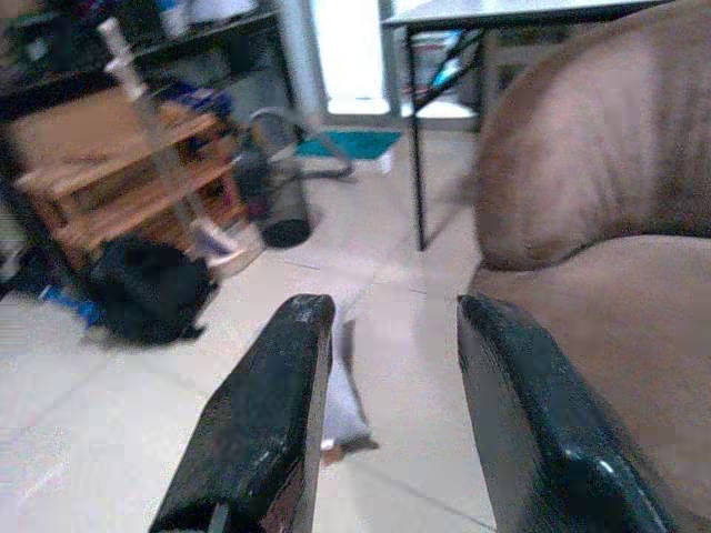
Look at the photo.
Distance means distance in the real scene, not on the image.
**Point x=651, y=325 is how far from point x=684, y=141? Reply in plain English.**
Approximately 0.338 metres.

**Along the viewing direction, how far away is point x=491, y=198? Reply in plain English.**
The camera is 0.705 metres from point x=491, y=198.

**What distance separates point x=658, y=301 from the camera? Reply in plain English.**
Point x=658, y=301 sits about 0.628 metres away.

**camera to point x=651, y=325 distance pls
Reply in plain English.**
That's 0.592 metres.

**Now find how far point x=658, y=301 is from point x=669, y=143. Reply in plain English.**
Around 0.283 metres.

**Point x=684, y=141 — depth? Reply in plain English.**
Around 0.724 metres.

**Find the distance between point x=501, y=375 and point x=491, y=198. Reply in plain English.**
I get 0.668 metres.

